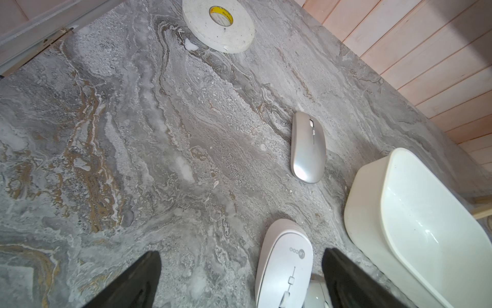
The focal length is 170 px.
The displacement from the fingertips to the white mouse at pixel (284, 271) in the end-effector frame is 0.04 metres right, 0.09 metres down and 0.05 metres forward.
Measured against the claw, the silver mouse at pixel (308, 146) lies right.
